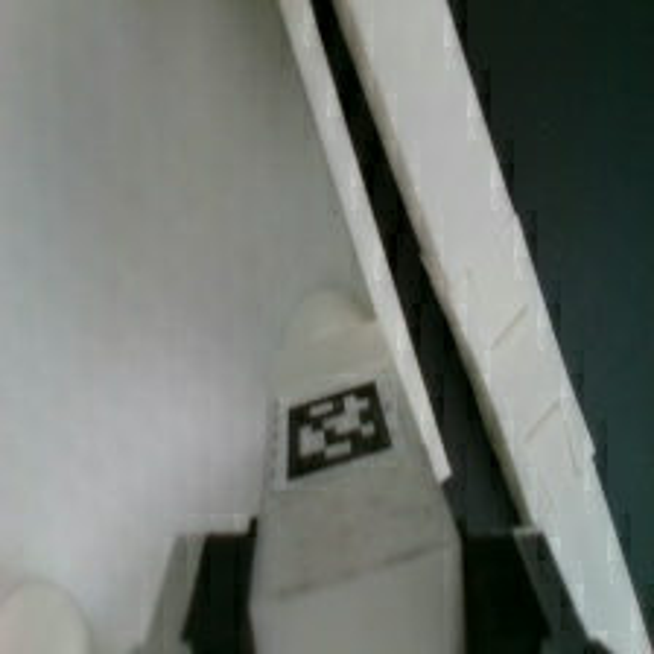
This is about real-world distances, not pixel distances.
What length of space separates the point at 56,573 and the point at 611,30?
0.674 ft

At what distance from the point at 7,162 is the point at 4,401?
0.043 meters

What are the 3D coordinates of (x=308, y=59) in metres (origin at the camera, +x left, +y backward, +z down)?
(0.006, -0.112, -0.036)

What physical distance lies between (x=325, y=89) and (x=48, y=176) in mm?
85

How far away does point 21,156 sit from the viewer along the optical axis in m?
0.135

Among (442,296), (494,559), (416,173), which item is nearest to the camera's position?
(494,559)

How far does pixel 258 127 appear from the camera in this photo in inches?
5.39

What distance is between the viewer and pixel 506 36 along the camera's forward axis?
0.468 ft

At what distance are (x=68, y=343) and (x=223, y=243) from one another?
5.1 centimetres

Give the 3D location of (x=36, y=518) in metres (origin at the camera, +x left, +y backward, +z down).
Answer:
(0.097, -0.152, 0.036)

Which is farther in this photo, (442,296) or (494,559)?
(442,296)

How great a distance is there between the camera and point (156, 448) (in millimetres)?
150

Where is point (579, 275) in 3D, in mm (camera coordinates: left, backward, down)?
(-84, -157, -9)

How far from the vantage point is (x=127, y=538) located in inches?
6.07

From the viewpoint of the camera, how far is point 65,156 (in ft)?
0.445

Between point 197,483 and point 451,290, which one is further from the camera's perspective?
point 197,483

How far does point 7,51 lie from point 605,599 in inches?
7.87

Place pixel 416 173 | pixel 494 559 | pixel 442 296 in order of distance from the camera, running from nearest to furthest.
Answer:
1. pixel 494 559
2. pixel 416 173
3. pixel 442 296

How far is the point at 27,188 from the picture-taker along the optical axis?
136 mm

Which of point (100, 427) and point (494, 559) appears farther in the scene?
point (100, 427)

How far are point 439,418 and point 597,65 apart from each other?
0.265ft

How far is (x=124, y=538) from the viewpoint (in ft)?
0.506

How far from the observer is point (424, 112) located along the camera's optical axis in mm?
116
